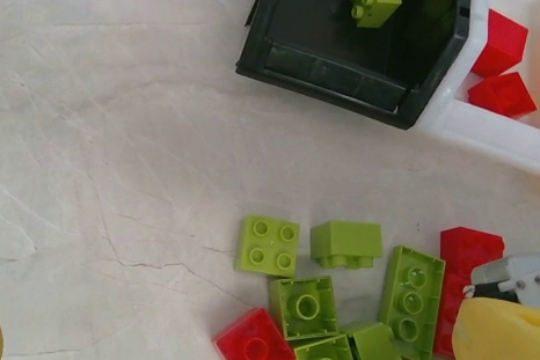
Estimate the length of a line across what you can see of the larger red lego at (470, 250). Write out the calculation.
Physical size ≈ 3.1 cm
Opposite edges: (464, 276), (475, 230)
Apparent size = √((475 − 464)² + (276 − 230)²) = 47 px
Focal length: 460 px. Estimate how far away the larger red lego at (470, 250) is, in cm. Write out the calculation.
Distance = focal length × physical size / apparent size = 460 × 3.1 / 47 = 30.3 cm
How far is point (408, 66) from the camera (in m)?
0.304
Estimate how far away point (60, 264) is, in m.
0.253
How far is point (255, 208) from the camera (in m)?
0.285
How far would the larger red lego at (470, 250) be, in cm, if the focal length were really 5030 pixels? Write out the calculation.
Distance = focal length × physical size / apparent size = 5030 × 3.1 / 47 = 331.8 cm
